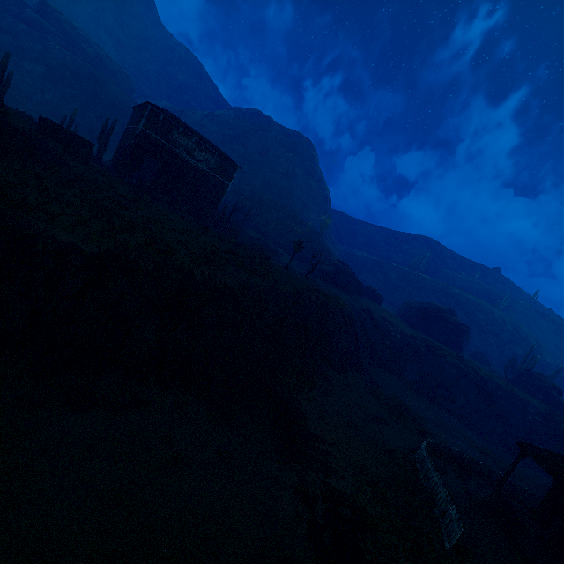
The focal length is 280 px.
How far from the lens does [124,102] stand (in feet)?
163

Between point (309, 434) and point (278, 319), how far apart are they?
7.74 m

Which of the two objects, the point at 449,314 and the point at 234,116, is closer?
the point at 449,314

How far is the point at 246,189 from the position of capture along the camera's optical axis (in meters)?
50.8

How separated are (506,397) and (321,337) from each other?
78.7 ft

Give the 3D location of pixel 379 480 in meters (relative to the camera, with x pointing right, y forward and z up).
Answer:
(4.28, 12.40, -8.74)

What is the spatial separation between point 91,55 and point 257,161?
35.3 m

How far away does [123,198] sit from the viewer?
62.5 ft

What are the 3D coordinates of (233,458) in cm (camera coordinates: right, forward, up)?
(-204, 1200, -752)

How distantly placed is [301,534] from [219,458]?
4029mm

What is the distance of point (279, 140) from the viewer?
69438 millimetres

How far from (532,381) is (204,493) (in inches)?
1664

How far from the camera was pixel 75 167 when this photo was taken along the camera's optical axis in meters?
18.8

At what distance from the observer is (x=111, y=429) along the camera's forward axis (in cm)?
1043

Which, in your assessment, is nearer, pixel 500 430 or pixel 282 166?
pixel 500 430

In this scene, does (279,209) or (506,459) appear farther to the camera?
(279,209)

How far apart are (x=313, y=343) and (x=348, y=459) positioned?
9.27 metres

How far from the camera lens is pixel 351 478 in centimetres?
1205

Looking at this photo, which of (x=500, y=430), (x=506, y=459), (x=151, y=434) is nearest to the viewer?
(x=151, y=434)

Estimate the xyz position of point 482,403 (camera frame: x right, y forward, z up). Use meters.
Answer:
(20.99, 29.53, -12.69)

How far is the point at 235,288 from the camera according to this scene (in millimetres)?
18500

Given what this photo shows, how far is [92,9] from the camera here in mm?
73250

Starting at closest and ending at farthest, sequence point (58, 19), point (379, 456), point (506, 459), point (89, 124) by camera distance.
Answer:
point (379, 456), point (506, 459), point (89, 124), point (58, 19)
